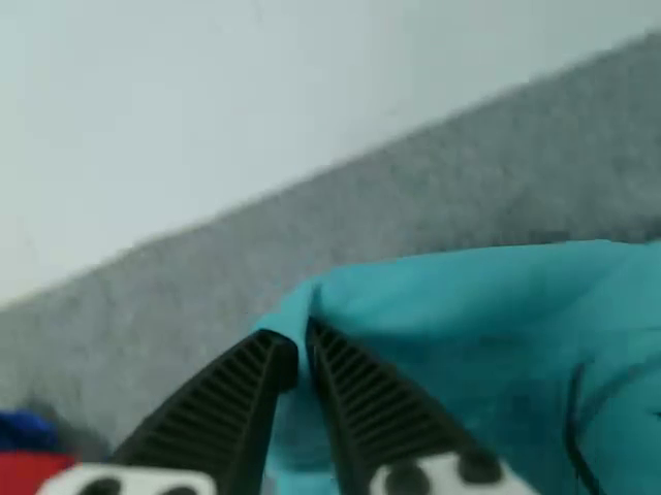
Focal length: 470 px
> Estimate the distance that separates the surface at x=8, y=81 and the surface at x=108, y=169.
About 3.2 inches.
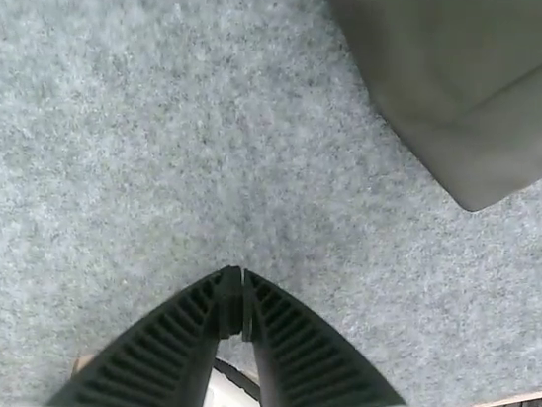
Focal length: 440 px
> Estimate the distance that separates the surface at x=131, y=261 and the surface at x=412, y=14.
About 7.0 inches.
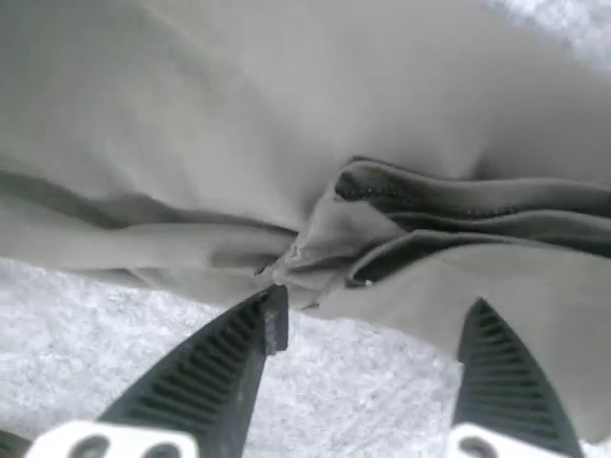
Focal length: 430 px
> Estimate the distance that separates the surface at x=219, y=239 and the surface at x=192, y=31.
About 2.7 inches.
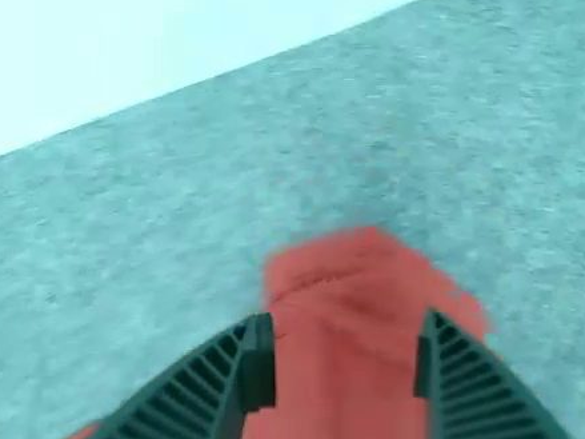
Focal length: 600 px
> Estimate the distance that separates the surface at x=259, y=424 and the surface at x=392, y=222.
About 5.2 inches.
